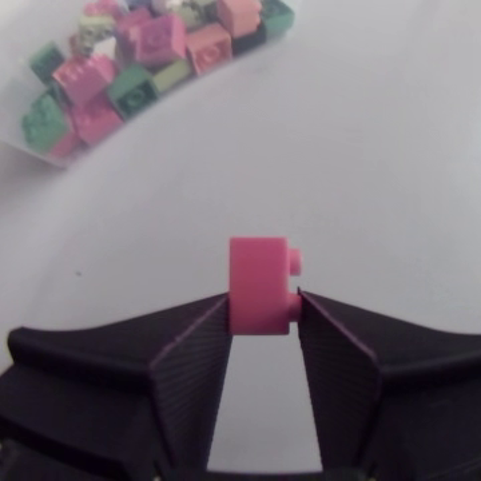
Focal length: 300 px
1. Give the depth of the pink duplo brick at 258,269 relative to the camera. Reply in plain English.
In camera coordinates, the pink duplo brick at 258,269 has a depth of 94 millimeters.
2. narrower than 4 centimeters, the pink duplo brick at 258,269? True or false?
True.
